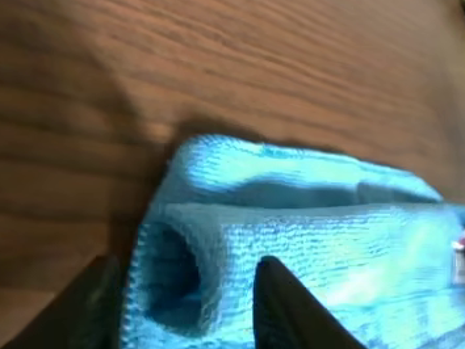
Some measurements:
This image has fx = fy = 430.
Which way must the camera pan, left or right, for the small white tag at (464, 277) to leave the frame without ever passing the middle?
=> left
Relative to the small white tag at (464, 277), does the gripper go away from or toward it when sliding slightly right in the camera's view?
=> toward
